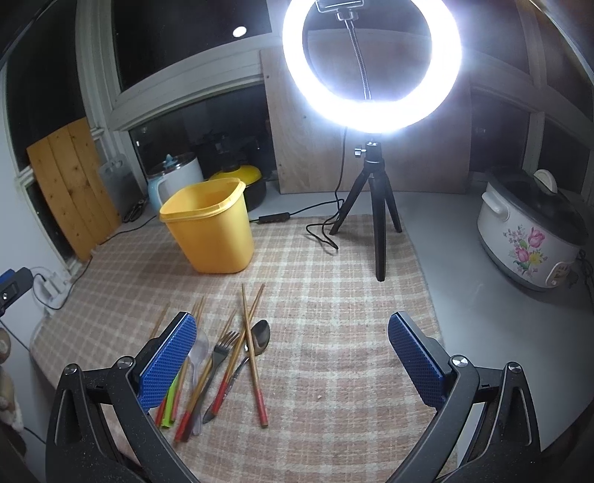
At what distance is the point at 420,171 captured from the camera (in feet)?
1.695

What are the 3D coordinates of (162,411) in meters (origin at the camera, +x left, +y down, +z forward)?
(0.172, 0.216, 0.206)

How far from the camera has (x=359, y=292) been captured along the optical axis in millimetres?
330

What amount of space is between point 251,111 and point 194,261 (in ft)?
1.578

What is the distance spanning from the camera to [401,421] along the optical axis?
0.175 m

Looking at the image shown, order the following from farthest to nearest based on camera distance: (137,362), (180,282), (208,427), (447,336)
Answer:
(180,282) > (447,336) > (208,427) > (137,362)

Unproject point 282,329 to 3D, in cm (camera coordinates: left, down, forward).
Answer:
(1.4, 11.4, 30.2)

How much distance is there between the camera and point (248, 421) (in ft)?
0.668

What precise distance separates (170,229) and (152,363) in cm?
31.7

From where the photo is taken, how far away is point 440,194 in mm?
530

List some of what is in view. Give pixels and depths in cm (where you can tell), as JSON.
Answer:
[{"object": "metal spoon", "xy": [260, 334], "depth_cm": 28.7}, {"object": "black tripod", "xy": [375, 208], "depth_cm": 31.8}, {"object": "empty yellow container", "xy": [210, 227], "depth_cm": 32.6}, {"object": "metal fork", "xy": [220, 353], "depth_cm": 27.8}, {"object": "flowered rice cooker", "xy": [531, 238]}]

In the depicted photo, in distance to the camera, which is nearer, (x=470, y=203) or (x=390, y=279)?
(x=390, y=279)

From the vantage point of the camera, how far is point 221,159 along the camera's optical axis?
0.709 meters

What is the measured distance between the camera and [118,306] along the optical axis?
1.194 ft

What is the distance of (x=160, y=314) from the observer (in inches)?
13.57

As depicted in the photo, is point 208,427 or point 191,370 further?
point 191,370

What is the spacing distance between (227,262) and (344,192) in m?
0.368

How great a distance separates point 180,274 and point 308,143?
427mm
